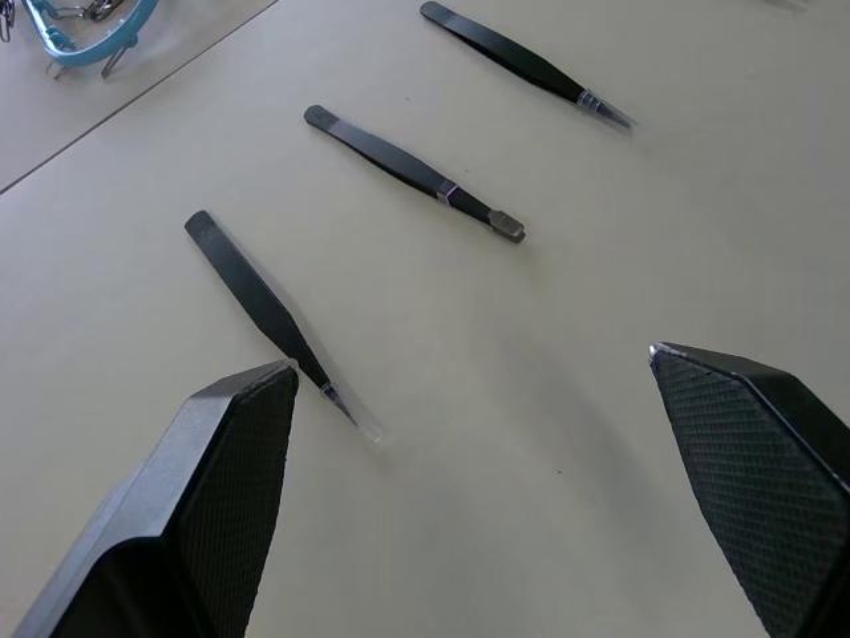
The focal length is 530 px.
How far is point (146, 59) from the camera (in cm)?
28.3
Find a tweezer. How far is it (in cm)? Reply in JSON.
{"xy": [408, 169], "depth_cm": 19.9}
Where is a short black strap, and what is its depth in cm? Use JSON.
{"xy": [237, 273], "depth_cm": 19.6}
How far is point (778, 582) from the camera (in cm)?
6.7
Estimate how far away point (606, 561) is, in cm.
12.9
